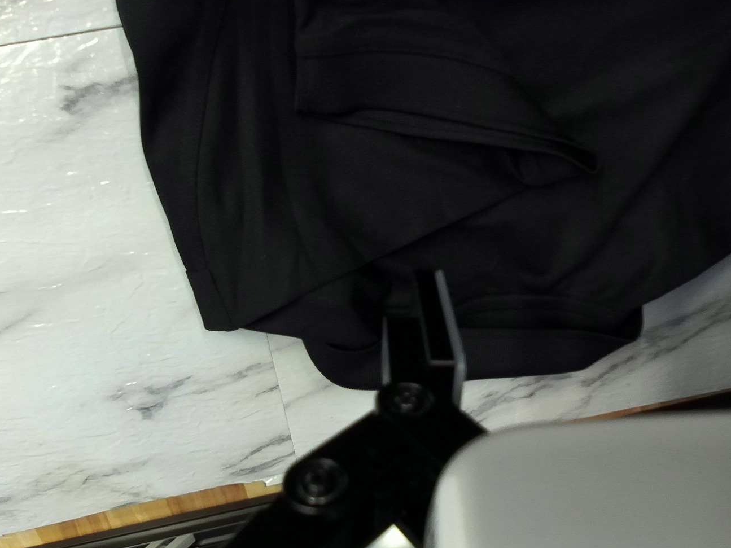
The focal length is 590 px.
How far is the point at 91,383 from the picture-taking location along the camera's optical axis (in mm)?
337

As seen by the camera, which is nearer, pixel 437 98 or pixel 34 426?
pixel 437 98

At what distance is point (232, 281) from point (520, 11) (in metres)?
0.193

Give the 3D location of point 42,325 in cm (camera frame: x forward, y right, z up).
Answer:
(32.1, -17.6, -2.8)

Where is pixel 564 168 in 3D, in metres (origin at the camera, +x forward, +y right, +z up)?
(0.314, 0.104, 0.055)

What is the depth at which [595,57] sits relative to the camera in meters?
0.304

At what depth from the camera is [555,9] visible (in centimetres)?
29.5

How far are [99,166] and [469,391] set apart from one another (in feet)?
0.819

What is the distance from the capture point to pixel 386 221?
0.996 feet

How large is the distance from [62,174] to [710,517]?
30.5 centimetres

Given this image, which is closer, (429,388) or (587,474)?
(587,474)

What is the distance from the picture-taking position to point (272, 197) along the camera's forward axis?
0.283 m

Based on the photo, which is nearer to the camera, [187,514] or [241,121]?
[241,121]

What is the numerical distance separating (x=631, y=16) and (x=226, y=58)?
20.0 cm

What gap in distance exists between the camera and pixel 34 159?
28.9 cm

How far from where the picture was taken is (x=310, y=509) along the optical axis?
0.091m

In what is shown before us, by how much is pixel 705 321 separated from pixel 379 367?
218 millimetres

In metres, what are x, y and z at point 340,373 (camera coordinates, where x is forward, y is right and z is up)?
(0.333, -0.014, -0.056)

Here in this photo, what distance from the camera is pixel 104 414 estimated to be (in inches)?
13.62

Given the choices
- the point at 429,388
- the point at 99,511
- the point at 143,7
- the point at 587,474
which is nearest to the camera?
the point at 587,474

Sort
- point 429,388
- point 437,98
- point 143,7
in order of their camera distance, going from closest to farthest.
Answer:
point 429,388, point 143,7, point 437,98

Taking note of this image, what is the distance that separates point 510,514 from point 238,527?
1.171 ft

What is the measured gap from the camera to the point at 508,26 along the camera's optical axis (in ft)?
0.953
